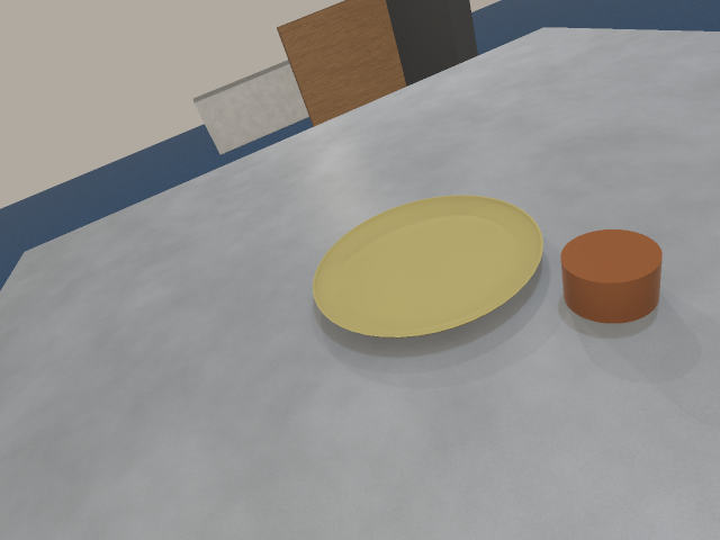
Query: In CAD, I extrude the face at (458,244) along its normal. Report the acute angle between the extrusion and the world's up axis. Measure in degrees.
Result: 0
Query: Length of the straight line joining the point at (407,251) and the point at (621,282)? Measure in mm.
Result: 129
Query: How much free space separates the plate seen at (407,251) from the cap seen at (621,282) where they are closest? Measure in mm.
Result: 13
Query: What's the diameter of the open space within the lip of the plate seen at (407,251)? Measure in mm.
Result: 132
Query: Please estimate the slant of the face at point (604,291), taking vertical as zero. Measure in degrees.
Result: 0
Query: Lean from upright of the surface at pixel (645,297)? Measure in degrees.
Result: 0
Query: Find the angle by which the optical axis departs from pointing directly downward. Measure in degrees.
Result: 57
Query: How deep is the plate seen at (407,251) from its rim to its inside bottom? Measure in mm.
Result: 8
